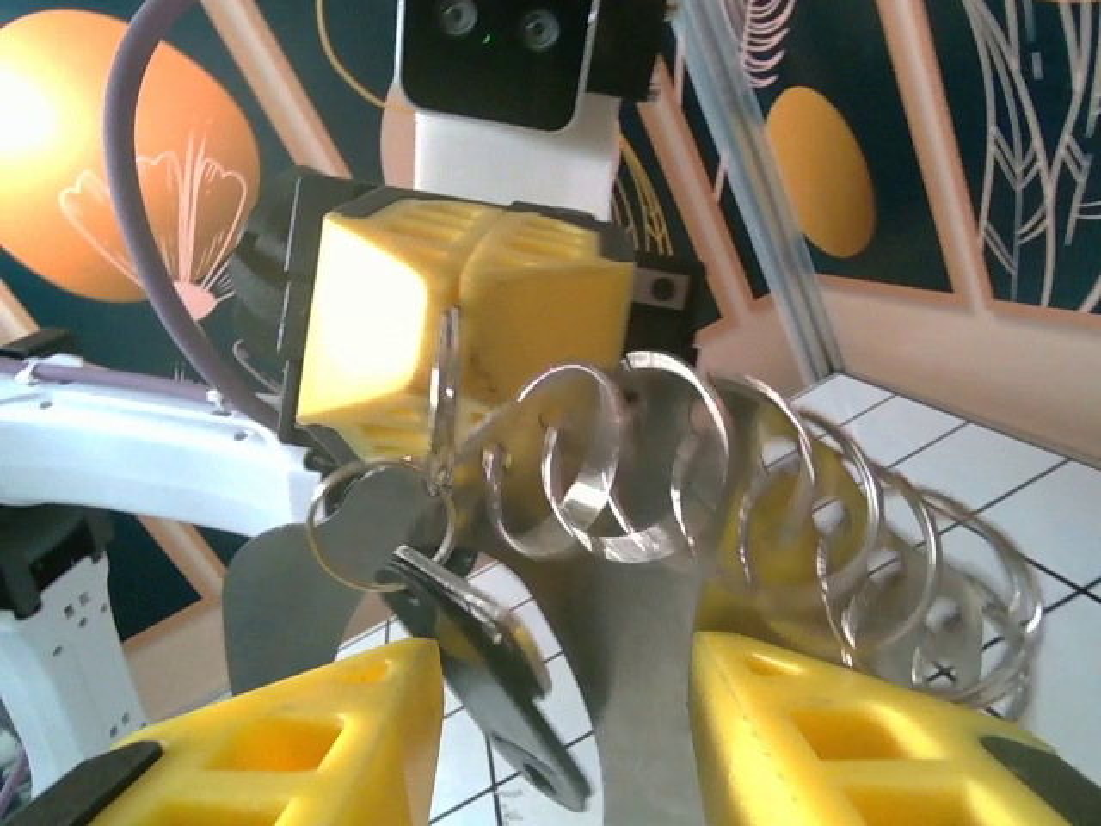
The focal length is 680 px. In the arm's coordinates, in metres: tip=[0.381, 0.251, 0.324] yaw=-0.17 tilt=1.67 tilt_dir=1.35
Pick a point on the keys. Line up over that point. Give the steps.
Keys: at (491, 671)
Where the gripper would land: (565, 671)
Error right in the picture ≈ -0.009 m
Error up in the picture ≈ -0.003 m
Picture right, in the arm's axes = (cos(yaw), sin(yaw)) = (cos(-0.17), sin(-0.17)) = (0.986, -0.169)
Picture up, in the arm's axes = (-sin(yaw), cos(yaw)) = (0.169, 0.986)
Move = error right × picture right + error up × picture up = -0.009 × (0.986, -0.169) + (-0.003) × (0.169, 0.986) = (-0.009, -0.001) m
Goal = tip + move = (0.381, 0.251) + (-0.009, -0.001) = (0.372, 0.250) m
Distance to move = √((-0.009)² + (-0.001)²) = 0.009 m
Lined up before moving (within 0.02 m)? 0.009 < 0.02, so yes
